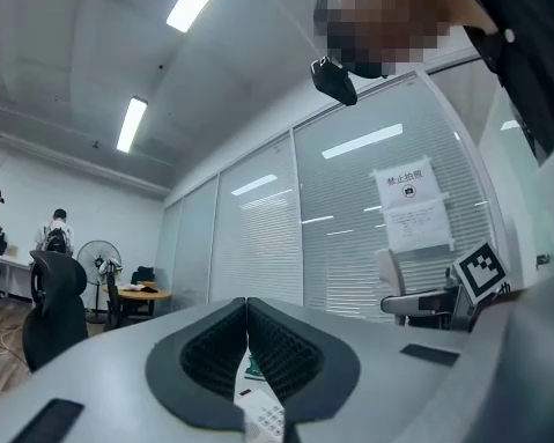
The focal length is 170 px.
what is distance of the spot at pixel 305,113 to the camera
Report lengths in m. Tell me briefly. Maybe 1.4 m.
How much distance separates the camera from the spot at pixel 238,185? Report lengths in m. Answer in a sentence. The spot at pixel 238,185 sits about 1.8 m away.
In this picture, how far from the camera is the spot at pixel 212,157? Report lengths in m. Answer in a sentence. It's 2.3 m away.
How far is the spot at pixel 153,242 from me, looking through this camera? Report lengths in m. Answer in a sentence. That's 3.2 m.
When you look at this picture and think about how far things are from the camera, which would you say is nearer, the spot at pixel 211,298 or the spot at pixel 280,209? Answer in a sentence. I'd say the spot at pixel 280,209.
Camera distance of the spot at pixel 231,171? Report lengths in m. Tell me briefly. Estimated at 1.9 m.
